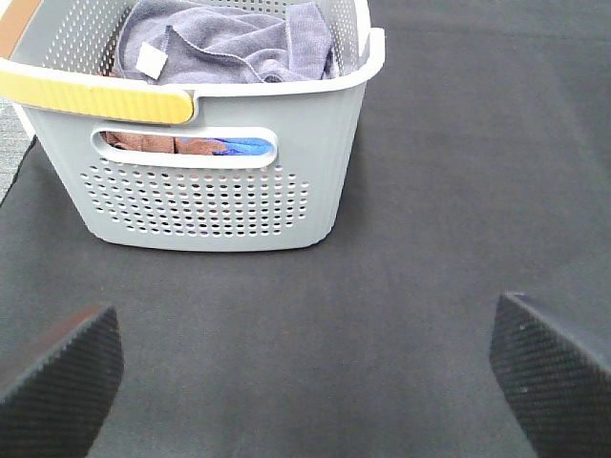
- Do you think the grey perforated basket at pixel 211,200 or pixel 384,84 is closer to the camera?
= grey perforated basket at pixel 211,200
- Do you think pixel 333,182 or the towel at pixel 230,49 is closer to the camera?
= pixel 333,182
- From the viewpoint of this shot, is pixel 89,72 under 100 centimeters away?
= yes
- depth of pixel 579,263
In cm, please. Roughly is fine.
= 43
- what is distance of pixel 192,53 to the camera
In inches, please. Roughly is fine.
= 18
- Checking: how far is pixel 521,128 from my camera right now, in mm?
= 555
